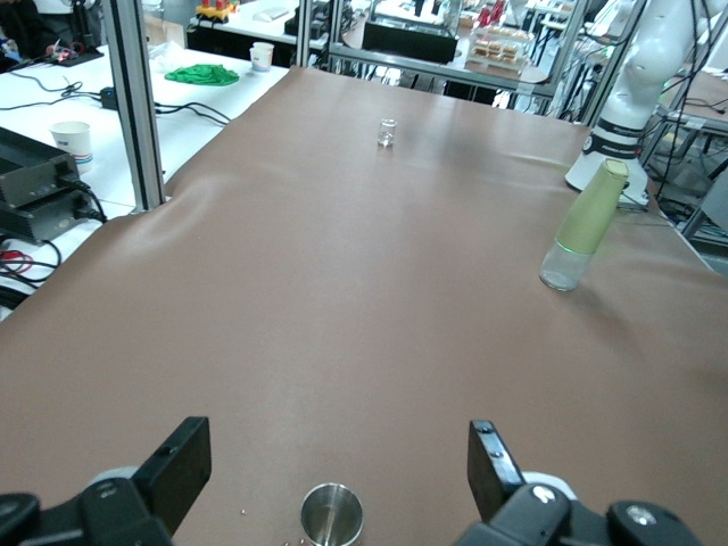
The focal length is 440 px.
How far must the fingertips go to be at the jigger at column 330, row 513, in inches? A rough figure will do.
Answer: Approximately 8 in
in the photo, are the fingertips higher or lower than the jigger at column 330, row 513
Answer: Higher
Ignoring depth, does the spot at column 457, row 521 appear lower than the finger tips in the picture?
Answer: Yes
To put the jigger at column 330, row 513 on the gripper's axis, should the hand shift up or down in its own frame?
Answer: Down
